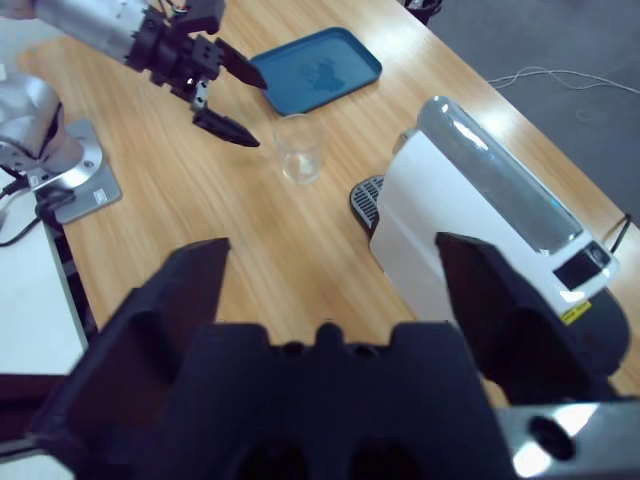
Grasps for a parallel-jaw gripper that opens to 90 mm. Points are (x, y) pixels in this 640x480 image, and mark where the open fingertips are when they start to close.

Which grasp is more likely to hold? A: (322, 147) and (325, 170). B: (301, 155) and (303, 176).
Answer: B

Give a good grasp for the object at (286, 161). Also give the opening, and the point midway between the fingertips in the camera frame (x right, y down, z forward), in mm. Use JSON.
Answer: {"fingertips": [[274, 157], [326, 162]], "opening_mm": 90, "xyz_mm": [-48, -162, 509]}

